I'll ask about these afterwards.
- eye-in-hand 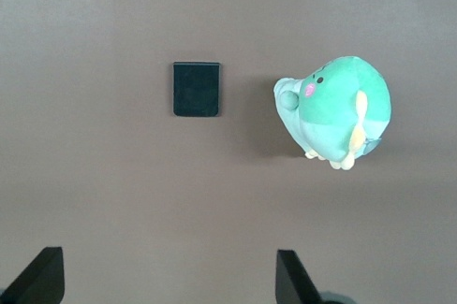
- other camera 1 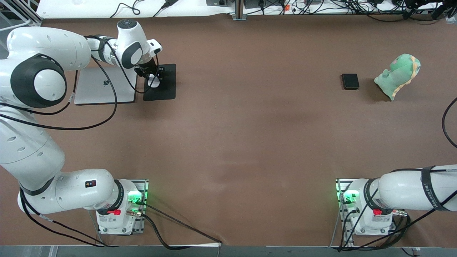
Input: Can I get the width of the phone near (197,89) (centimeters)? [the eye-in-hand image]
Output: Around 7.4 centimetres
